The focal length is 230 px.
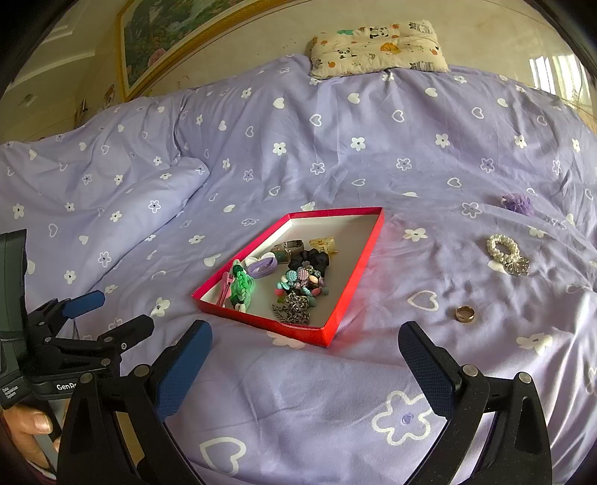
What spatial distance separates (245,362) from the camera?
172mm

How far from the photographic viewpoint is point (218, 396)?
15.6 centimetres

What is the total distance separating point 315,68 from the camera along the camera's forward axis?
57.6 centimetres

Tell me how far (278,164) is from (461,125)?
55.5cm

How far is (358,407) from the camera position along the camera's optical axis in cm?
12.9

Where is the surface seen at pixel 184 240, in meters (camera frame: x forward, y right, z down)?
(0.543, -0.310, -0.041)

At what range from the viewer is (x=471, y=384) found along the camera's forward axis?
0.05m

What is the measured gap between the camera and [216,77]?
79.9 cm

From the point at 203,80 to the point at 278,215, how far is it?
3.138 ft

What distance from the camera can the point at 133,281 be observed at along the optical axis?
0.42 meters

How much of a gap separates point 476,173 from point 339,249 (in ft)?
1.48

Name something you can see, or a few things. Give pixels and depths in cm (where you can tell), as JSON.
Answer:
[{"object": "gold ring", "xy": [465, 313]}, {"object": "red tray", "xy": [358, 269], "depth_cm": 27.0}, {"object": "purple scrunchie", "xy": [516, 202]}, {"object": "pearl bracelet", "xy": [506, 253]}]

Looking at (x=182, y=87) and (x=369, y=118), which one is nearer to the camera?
(x=369, y=118)

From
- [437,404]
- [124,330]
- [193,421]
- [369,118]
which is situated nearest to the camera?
[437,404]

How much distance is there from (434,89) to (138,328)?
78.9cm

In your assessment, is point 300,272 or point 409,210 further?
point 409,210

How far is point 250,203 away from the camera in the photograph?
2.115 ft

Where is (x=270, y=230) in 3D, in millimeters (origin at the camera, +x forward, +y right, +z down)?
(454, -65, -51)
